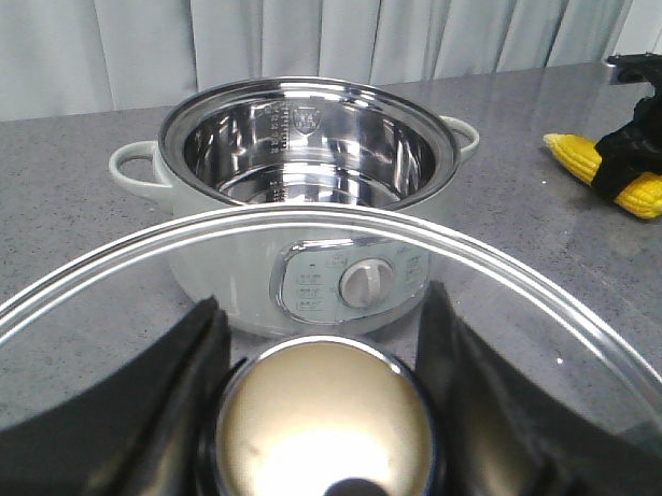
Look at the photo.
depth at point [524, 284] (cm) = 16.3
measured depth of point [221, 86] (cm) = 47.0
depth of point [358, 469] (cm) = 8.8
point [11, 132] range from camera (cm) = 65.9
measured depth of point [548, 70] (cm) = 98.9
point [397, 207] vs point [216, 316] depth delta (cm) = 23.6
